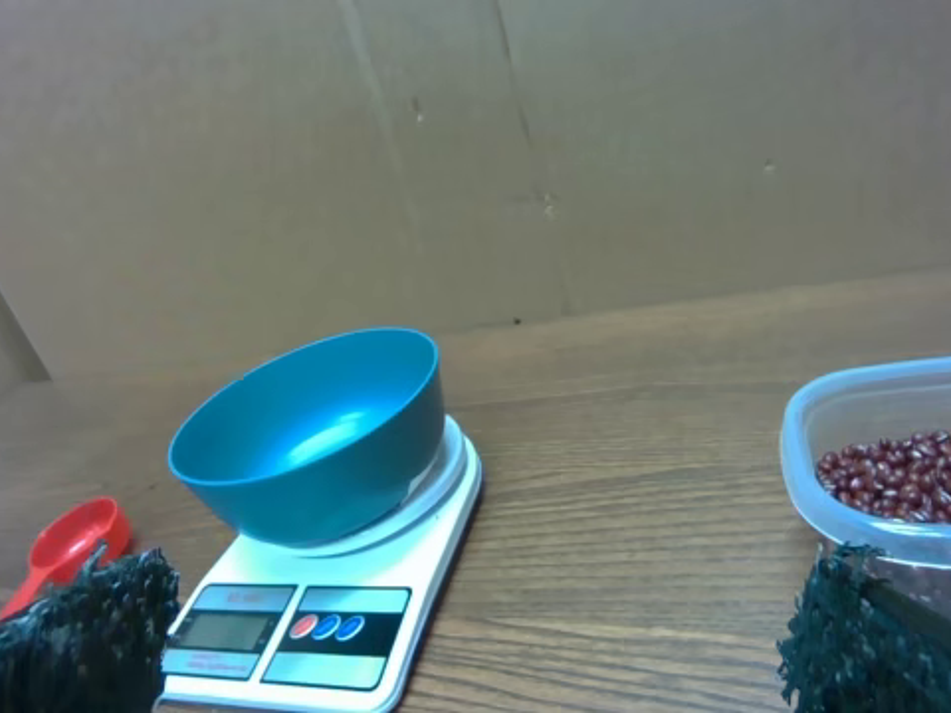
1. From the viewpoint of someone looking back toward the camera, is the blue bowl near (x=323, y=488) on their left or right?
Right
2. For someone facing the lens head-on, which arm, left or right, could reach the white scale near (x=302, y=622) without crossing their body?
Right
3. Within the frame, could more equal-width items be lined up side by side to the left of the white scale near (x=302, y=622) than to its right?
No
